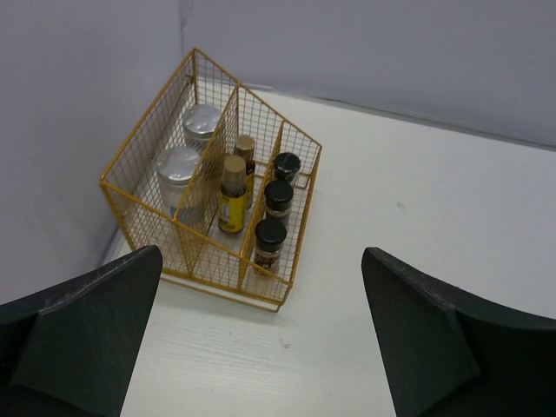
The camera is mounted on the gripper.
Measured from the fingertips, the black-lidded jar at pixel column 271, row 232 is 28.4 cm away.
The rack at pixel column 209, row 261 has a depth from the camera of 55.2 cm.
The off-center distance of the rack at pixel column 209, row 261 from the gripper centerline is 10.1 cm to the left.
